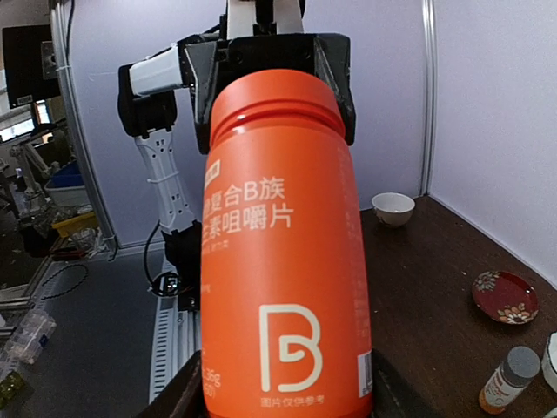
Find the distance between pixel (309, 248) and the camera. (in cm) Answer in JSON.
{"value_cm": 7.3}
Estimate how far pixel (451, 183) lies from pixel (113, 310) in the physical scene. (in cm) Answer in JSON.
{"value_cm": 98.8}
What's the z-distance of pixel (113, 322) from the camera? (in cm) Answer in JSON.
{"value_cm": 51.5}
